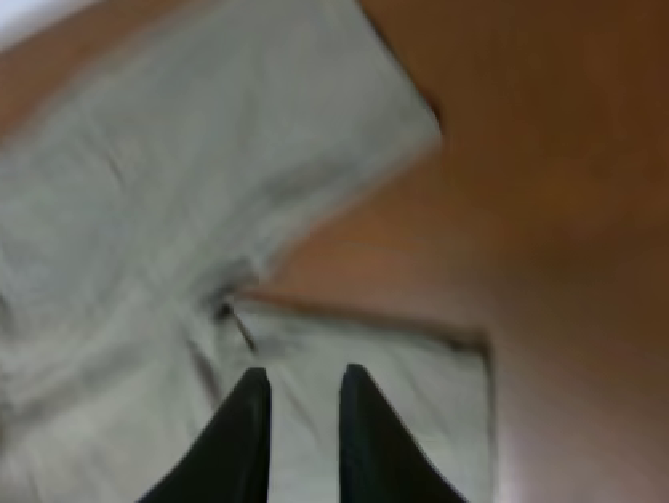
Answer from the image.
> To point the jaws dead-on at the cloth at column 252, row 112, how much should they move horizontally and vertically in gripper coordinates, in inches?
2.0in left, then 1.5in down
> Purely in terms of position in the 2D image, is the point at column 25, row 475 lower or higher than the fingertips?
lower
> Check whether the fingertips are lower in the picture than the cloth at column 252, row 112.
yes
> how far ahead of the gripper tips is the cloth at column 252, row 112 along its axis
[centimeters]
~39.0cm
